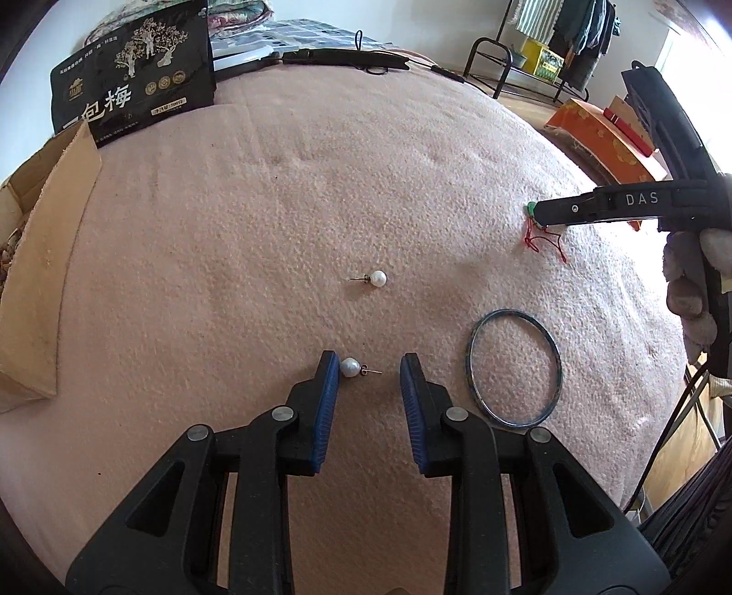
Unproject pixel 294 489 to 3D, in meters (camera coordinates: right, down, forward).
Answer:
(-0.030, 0.085, 0.094)

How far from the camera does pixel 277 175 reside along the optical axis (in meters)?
0.185

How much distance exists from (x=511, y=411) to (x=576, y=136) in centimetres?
170.4

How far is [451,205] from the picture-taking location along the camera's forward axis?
193 millimetres

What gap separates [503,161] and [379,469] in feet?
0.952

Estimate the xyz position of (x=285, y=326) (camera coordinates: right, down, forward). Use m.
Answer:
(-0.039, 0.018, 0.131)

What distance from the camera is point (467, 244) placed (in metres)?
0.177

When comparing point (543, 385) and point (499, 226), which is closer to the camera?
point (543, 385)

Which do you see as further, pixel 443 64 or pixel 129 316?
pixel 443 64

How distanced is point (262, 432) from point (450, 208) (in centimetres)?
18.2

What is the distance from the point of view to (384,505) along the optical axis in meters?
0.095

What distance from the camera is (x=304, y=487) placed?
0.313 feet

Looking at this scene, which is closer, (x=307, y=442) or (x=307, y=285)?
(x=307, y=442)

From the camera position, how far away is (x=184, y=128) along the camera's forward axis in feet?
0.707

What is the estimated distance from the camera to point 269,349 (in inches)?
4.87

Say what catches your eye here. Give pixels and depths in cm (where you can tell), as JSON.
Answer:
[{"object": "cable", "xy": [343, 57]}, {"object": "blue bangle", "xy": [510, 313]}, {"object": "orange box", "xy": [599, 137]}, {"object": "pink blanket", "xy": [256, 219], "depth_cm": 16.1}, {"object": "black snack bag", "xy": [132, 73]}, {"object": "open cardboard box", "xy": [45, 256]}]

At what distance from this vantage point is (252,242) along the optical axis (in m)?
0.152

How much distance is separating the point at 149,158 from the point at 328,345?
246mm
